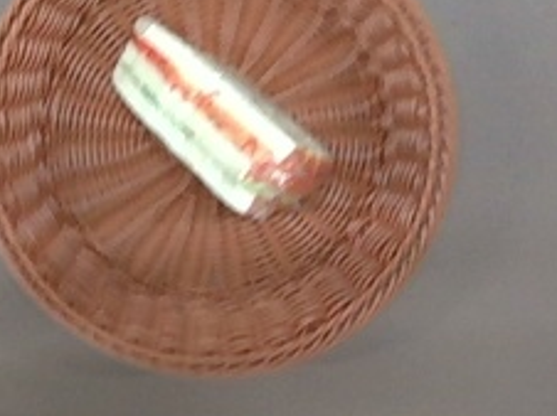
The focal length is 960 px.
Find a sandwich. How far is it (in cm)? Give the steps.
Pixel: (218, 114)
Opposite edges: (180, 158), (239, 82)
Apparent size = √((239 - 180)² + (158 - 82)²) = 96 px
True size ≈ 5.4 cm
Depth = focal length × true size / apparent size = 960 × 5.4 / 96 = 54.0 cm
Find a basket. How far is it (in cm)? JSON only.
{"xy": [124, 259], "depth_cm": 63.3}
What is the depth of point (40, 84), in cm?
60.7
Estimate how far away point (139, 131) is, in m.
0.62
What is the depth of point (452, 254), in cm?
64.2
